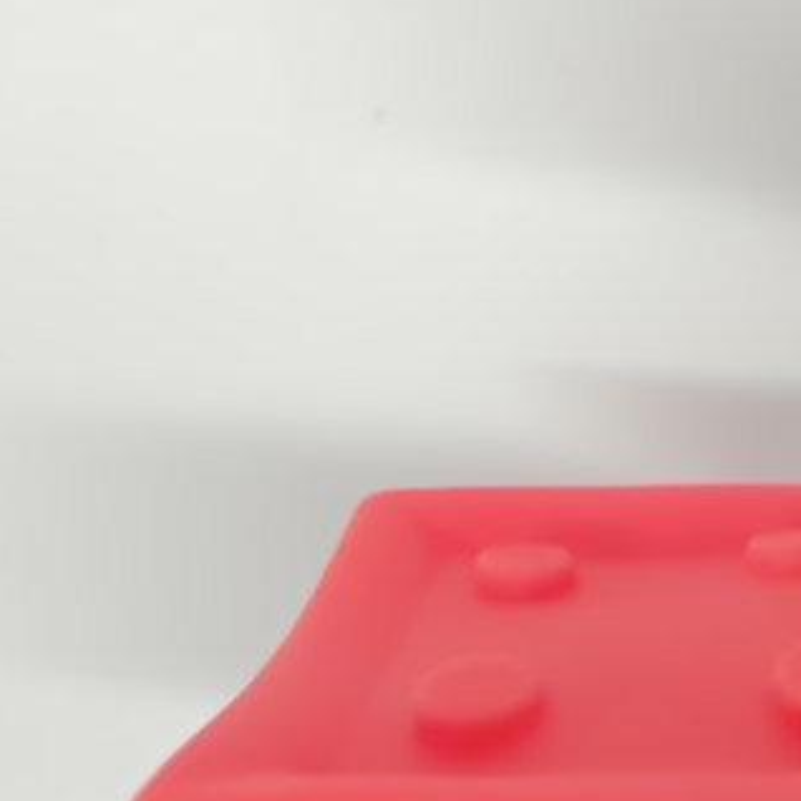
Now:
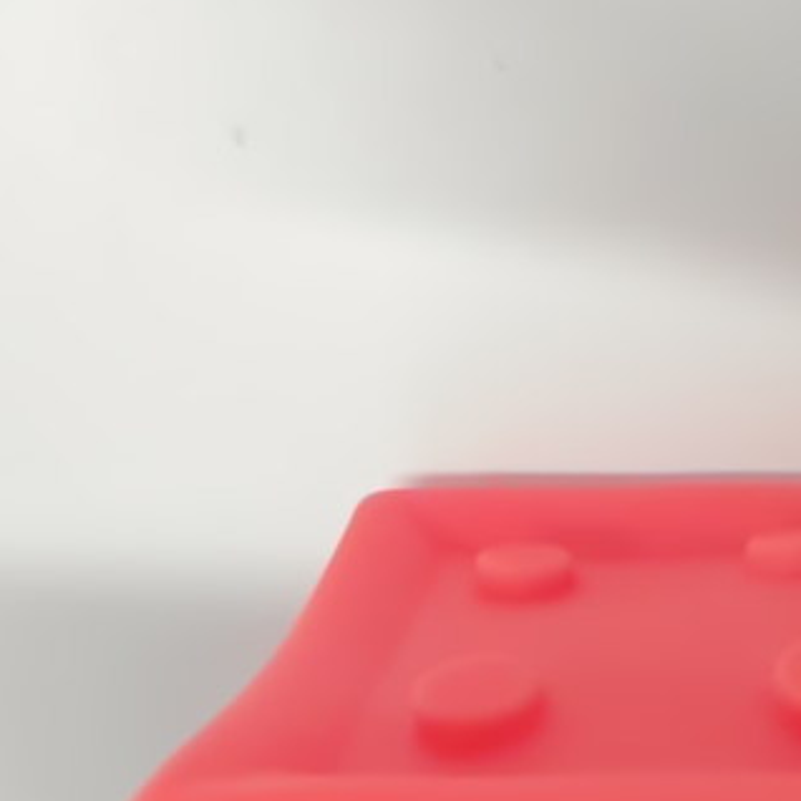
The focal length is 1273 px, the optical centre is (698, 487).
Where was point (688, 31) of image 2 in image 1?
[691, 43]
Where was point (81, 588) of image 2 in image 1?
[265, 433]
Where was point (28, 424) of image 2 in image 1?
[233, 315]
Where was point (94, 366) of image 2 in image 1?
[280, 275]
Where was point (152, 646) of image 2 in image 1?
[313, 475]
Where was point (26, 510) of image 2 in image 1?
[229, 377]
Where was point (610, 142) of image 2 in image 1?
[637, 118]
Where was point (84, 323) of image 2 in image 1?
[274, 244]
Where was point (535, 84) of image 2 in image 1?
[586, 79]
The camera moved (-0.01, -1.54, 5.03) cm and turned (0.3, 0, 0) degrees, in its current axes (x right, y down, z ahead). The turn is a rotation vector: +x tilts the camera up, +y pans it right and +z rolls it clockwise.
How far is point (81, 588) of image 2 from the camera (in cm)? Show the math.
Same point in image 1: (265, 433)
Lens distortion: small
Without the rotation = (265, 433) rotated by (-0.3, 0, 0) degrees = (265, 440)
Parallax in x = 265 - 81 = 184 px
Pixels from centre = 265 - 698 = -433 px
Depth = (focal length * move right - pixels from centre * move ahead) / parallax = (1273 * (-0.01) - (-433) * 5.03) / 184 = (-12.73 - (-2177.99)) / 184 = 2165.26 / 184 = 11.8 cm
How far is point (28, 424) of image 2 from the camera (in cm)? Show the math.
Same point in image 1: (233, 315)
Lens distortion: small
Without the rotation = (233, 315) rotated by (-0.3, 0, 0) degrees = (233, 322)
Parallax in x = 233 - 28 = 205 px
Pixels from centre = 233 - 698 = -465 px
Depth = (focal length * move right - pixels from centre * move ahead) / parallax = (1273 * (-0.01) - (-465) * 5.03) / 205 = (-12.73 - (-2338.95)) / 205 = 2326.22 / 205 = 11.3 cm
